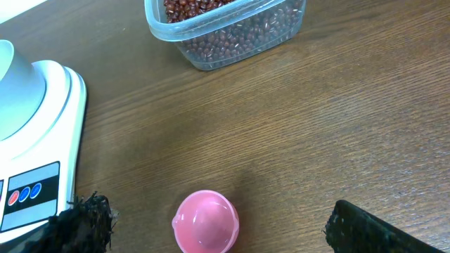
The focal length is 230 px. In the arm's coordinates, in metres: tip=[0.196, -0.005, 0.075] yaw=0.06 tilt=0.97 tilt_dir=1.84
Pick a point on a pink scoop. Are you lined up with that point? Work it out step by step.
Pink scoop: pixel (205, 221)
Going straight down, the gripper lands at: (258, 228)
Offset right in the picture: about -0.039 m
Offset up in the picture: about 0.005 m
Picture right, in the arm's axes = (cos(yaw), sin(yaw)) = (cos(0.06), sin(0.06)) = (0.998, 0.060)
Picture up, in the arm's axes = (-sin(yaw), cos(yaw)) = (-0.060, 0.998)
Move = offset right * picture right + offset up * picture up = -0.039 * (0.998, 0.060) + 0.005 * (-0.060, 0.998) = (-0.039, 0.003) m
Goal = tip + move = (0.196, -0.005) + (-0.039, 0.003) = (0.157, -0.002) m
Length of the move = sqrt((-0.039)^2 + 0.003^2) = 0.039 m
Lined up (within 0.02 m)? 0.039 >= 0.02, so no
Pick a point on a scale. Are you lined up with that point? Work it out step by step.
Scale: pixel (39, 150)
Going straight down, the gripper lands at: (258, 228)
Offset right in the picture: about -0.228 m
Offset up in the picture: about 0.080 m
Picture right, in the arm's axes = (cos(yaw), sin(yaw)) = (cos(0.06), sin(0.06)) = (0.998, 0.060)
Picture up, in the arm's axes = (-sin(yaw), cos(yaw)) = (-0.060, 0.998)
Move = offset right * picture right + offset up * picture up = -0.228 * (0.998, 0.060) + 0.080 * (-0.060, 0.998) = (-0.232, 0.066) m
Goal = tip + move = (0.196, -0.005) + (-0.232, 0.066) = (-0.036, 0.061) m
Length of the move = sqrt((-0.232)^2 + 0.066^2) = 0.241 m
Lined up (within 0.02 m)? 0.241 >= 0.02, so no
